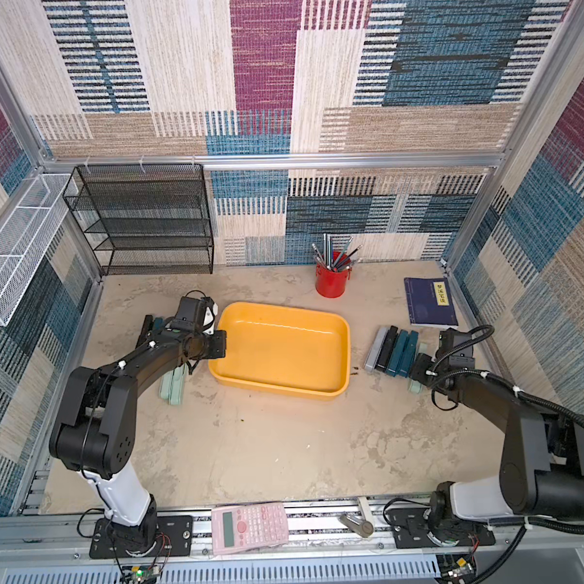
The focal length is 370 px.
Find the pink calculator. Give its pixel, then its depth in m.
(242, 525), 0.751 m
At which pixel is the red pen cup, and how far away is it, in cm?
(330, 283), 111.5 cm
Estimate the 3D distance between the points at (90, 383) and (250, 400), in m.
0.50
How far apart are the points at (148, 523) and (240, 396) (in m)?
0.35
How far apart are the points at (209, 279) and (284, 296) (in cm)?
25.3
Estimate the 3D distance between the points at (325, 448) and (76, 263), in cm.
91.3
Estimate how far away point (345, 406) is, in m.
0.94
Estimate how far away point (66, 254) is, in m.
1.09
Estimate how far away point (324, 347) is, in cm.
102.9
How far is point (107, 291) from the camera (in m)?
1.19
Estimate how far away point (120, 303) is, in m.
1.14
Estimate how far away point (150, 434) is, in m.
0.89
